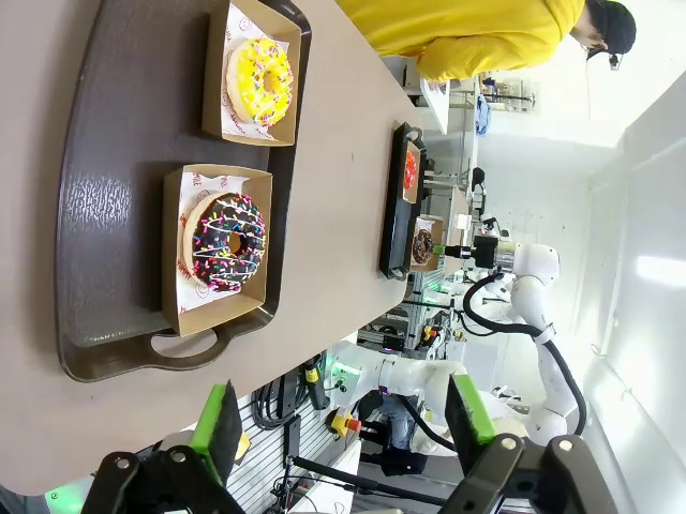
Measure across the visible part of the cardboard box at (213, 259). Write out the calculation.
Real size ~ 15.0 cm
Edge pixels: (210, 327), (218, 165)
Size in pixels = sqrt((218 - 210)**2 + (327 - 165)**2) = 162 px
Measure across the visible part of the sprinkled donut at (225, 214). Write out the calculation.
Real size ~ 9.1 cm
Edge pixels: (224, 193), (224, 290)
Size in pixels = 290 - 193 = 97 px
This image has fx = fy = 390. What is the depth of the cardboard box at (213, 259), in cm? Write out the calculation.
Distance from the camera = focal length * real size / size in pixels = 390 * 15.0 / 162 = 36.1 cm
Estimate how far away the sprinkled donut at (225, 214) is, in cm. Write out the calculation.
Distance from the camera = focal length * real size / size in pixels = 390 * 9.1 / 97 = 36.6 cm
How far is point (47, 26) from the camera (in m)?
0.171
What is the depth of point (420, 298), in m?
2.771
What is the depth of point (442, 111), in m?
1.583
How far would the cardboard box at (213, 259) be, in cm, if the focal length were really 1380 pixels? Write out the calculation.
Distance from the camera = focal length * real size / size in pixels = 1380 * 15.0 / 162 = 127.8 cm
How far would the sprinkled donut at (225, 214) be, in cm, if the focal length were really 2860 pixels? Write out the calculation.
Distance from the camera = focal length * real size / size in pixels = 2860 * 9.1 / 97 = 268.3 cm
